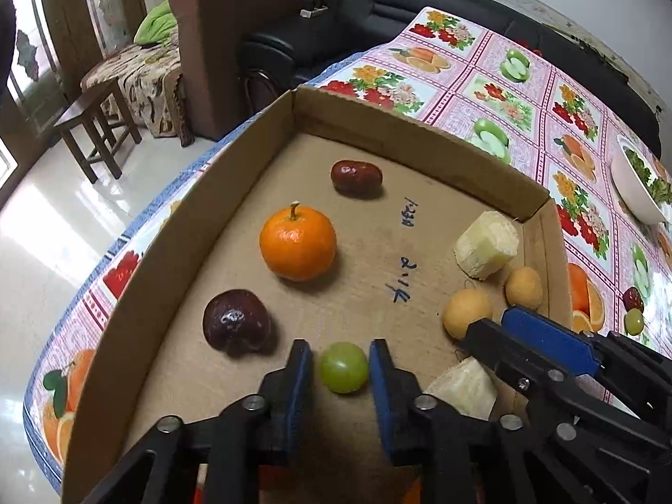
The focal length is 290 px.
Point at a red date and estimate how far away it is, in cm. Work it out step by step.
Pixel: (356, 177)
Edge pixels: (330, 177), (382, 182)
Span in the image = sqrt((382 - 330)**2 + (182 - 177)**2) = 52 px
Physical span ~ 3.2 cm
Distance from the camera = focal length * physical span / span in the image = 290 * 3.2 / 52 = 17.8 cm
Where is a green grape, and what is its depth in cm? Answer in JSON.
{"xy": [344, 368], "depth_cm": 10.9}
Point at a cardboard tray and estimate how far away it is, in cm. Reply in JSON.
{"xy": [423, 126], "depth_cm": 16.6}
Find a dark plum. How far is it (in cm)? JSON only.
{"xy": [235, 320], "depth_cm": 11.1}
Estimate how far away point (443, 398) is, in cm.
10.5
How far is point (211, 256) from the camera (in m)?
0.147
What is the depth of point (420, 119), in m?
0.233
